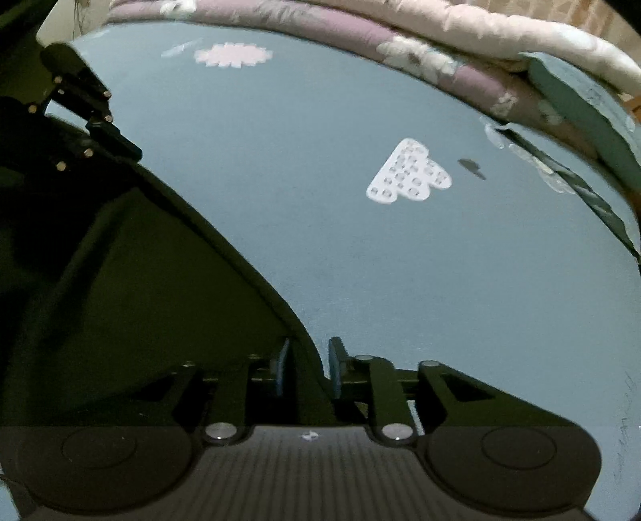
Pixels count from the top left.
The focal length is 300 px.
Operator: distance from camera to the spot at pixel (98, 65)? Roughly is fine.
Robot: 42 cm
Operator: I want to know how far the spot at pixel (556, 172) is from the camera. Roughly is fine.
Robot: 39 cm
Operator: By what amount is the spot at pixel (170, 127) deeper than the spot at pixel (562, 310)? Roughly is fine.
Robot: 6 cm
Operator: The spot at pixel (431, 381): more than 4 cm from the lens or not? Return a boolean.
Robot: True
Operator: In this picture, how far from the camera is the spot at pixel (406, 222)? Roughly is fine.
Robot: 24 cm
